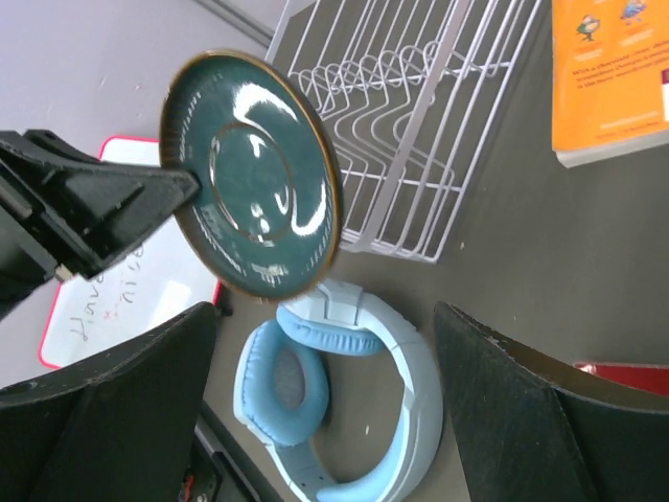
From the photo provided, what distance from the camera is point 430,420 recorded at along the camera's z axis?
29.6cm

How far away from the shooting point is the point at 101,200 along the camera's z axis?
0.852ft

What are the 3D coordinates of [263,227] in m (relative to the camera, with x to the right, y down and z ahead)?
(-0.042, -0.016, 0.244)

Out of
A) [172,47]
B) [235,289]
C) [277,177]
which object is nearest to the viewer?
[277,177]

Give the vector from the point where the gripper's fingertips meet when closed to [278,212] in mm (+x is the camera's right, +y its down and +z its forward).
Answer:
(-28, -44, 83)

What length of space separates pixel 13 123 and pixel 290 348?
0.629m

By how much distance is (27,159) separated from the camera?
0.790 feet

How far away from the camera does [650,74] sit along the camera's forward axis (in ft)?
0.833

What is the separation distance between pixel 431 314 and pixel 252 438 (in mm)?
295

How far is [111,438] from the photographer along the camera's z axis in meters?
0.077

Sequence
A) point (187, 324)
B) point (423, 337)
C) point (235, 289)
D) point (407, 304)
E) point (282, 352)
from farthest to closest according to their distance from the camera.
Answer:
point (282, 352), point (407, 304), point (423, 337), point (235, 289), point (187, 324)

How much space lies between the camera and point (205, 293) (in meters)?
0.654

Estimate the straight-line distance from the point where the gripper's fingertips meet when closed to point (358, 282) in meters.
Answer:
0.286

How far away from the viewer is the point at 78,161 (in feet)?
0.880

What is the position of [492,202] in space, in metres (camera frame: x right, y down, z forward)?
(0.130, -0.043, 0.335)

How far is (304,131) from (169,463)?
0.144 metres

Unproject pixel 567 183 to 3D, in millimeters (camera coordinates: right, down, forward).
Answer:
(167, -51, 292)

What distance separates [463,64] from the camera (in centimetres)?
40.4

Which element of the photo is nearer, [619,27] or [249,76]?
[249,76]

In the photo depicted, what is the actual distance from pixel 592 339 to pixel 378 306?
0.495 feet

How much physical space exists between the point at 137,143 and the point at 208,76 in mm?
580

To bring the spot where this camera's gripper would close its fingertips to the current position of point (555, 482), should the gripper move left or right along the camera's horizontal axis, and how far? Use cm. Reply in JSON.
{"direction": "right", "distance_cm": 4.2}

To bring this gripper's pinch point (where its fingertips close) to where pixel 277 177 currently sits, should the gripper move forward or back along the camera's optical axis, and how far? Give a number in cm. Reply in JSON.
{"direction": "forward", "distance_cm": 7.4}

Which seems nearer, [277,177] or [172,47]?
[277,177]

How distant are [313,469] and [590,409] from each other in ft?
1.206

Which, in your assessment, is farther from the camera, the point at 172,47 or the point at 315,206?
the point at 172,47

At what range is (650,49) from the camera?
0.847 feet
